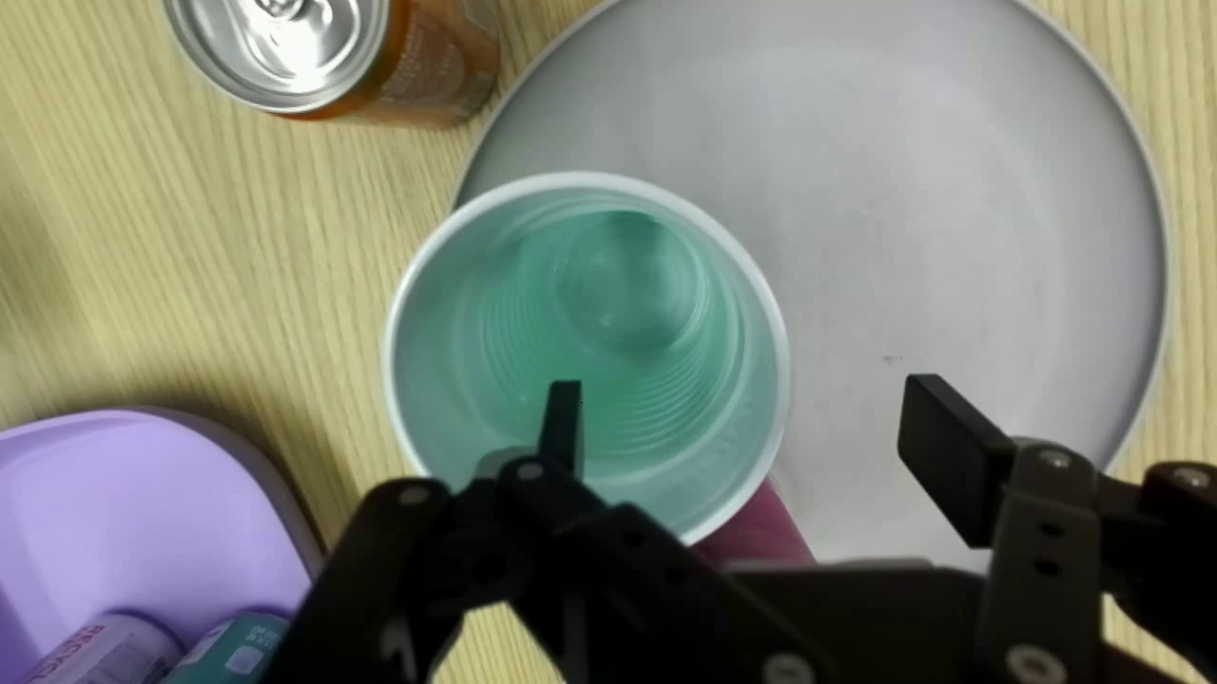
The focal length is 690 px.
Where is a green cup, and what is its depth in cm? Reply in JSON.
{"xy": [581, 281], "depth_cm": 26.8}
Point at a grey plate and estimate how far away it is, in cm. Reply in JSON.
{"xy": [894, 134], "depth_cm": 24.8}
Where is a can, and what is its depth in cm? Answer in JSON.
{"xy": [374, 60], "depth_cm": 15.8}
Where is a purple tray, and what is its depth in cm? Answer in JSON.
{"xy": [154, 528], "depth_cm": 31.4}
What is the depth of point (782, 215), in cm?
25.8
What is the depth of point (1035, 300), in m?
0.259
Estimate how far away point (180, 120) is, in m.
0.269
